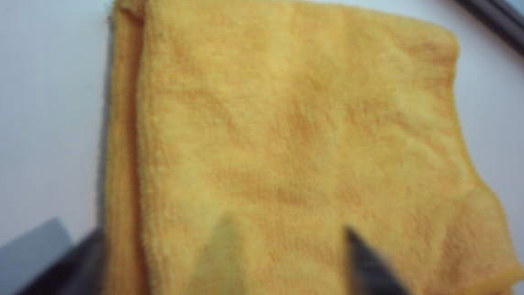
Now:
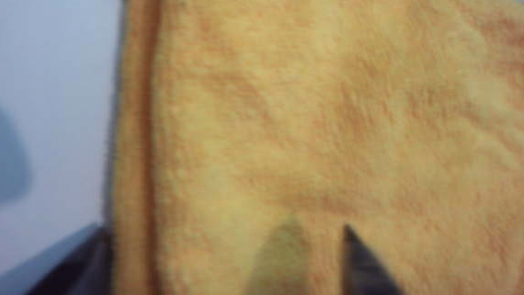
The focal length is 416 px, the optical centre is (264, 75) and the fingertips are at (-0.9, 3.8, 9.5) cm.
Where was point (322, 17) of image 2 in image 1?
[276, 42]
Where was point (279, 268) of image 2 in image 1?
[241, 247]
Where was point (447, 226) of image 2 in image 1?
[381, 214]
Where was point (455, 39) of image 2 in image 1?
[386, 60]
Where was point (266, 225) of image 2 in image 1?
[230, 212]
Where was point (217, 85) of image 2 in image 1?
[189, 98]
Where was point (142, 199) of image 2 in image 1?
[130, 192]
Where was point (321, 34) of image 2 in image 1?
[275, 56]
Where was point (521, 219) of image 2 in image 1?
[444, 208]
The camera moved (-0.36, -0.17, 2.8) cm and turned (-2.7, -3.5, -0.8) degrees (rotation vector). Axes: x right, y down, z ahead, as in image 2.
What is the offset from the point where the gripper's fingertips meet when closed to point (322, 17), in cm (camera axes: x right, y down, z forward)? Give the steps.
In image 1: (276, 42)
Lens distortion: small
With the camera's turn undone = (276, 42) rotated by (2.7, 3.5, 0.8) degrees = (302, 22)
Disparity in x = 302 − 322 = -20 px
Pixels from centre = 302 − 264 = 38 px
Depth = (focal length × move right − pixels from centre × move ahead) ÷ disparity = (416 × (-0.36) − 38 × 2.8) ÷ (-20) = (-149.76 − 106.4) ÷ (-20) = -256.16 ÷ (-20) = 12.8 cm
Right of the camera = (x − centre x) × depth ÷ focal length = (322 − 264) × 12.8 ÷ 416 = 1.8 cm
Down from the camera = (y − centre y) × depth ÷ focal length = (17 − 75) × 12.8 ÷ 416 = -1.8 cm
From the fingertips = (right, down, depth) − fingertips = (1.8, -1.8, 12.8) − (-0.9, 3.8, 9.5) = (2.7, -5.6, 3.3) cm
Between the fingers? no
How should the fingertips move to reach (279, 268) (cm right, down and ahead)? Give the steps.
In image 1: (241, 247)
Lens distortion: small
With the camera's turn undone = (241, 247) rotated by (2.7, 3.5, 0.8) degrees = (264, 224)
Disparity in y = 224 − 268 = -44 px
Pixels from centre = 224 − 75 = 149 px
Depth = (focal length × move down − pixels from centre × move ahead) ÷ disparity = (416 × (-0.17) − 149 × 2.8) ÷ (-44) = (-70.72 − 417.2) ÷ (-44) = -487.92 ÷ (-44) = 11.1 cm
Right of the camera = (x − centre x) × depth ÷ focal length = (279 − 264) × 11.1 ÷ 416 = 0.4 cm
Down from the camera = (y − centre y) × depth ÷ focal length = (268 − 75) × 11.1 ÷ 416 = 5.1 cm
From the fingertips = (right, down, depth) − fingertips = (0.4, 5.1, 11.1) − (-0.9, 3.8, 9.5) = (1.3, 1.3, 1.6) cm
Between the fingers? no
